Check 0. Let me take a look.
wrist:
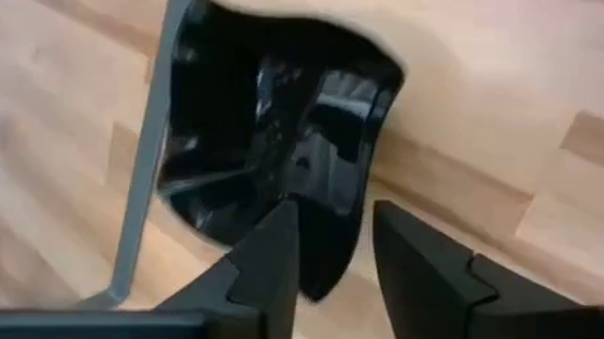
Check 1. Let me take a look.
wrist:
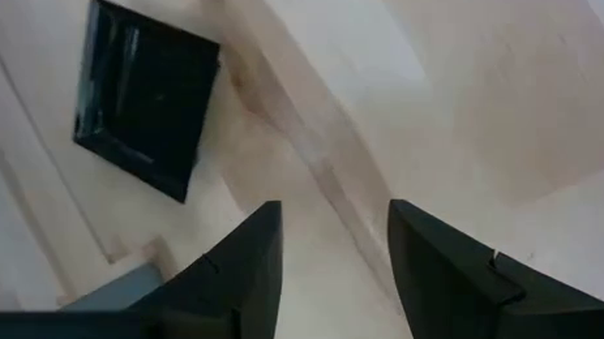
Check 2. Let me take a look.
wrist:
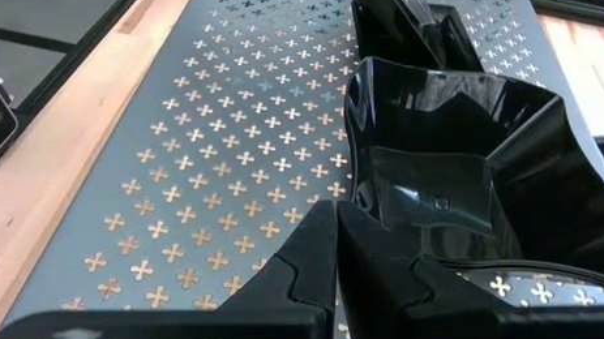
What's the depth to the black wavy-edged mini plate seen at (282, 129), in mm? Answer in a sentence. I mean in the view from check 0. The distance between the lens and the black wavy-edged mini plate seen at (282, 129) is 159 millimetres.
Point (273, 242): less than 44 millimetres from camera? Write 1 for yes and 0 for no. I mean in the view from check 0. 0
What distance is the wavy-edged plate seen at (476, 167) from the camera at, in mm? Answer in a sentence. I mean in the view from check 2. The camera sees the wavy-edged plate seen at (476, 167) at a depth of 178 millimetres.
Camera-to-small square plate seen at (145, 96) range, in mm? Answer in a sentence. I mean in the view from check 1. The small square plate seen at (145, 96) sits 175 millimetres from the camera.
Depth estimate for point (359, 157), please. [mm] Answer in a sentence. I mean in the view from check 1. Point (359, 157) sits 146 millimetres from the camera.
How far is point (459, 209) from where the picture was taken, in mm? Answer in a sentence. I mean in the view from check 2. From where the picture was taken, point (459, 209) is about 167 millimetres away.
